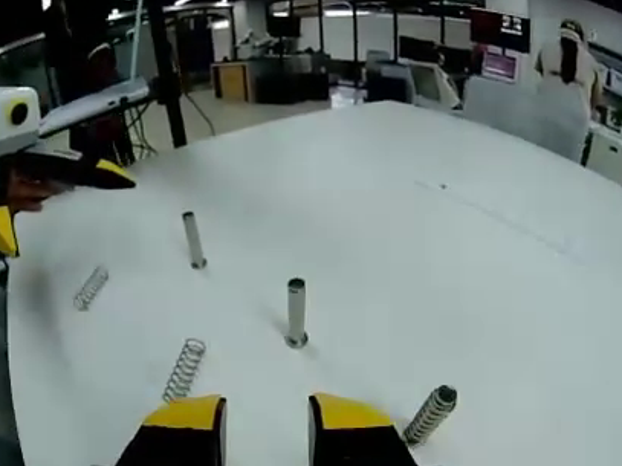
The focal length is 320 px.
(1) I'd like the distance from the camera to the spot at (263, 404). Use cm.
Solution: approximately 18.5 centimetres
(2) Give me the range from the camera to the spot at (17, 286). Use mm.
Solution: approximately 260 millimetres
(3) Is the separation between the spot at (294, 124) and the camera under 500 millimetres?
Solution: no
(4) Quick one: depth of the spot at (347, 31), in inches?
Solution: approximately 211.0 inches
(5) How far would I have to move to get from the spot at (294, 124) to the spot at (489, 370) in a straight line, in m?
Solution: approximately 0.706 metres
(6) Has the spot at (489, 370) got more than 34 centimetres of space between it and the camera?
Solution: no
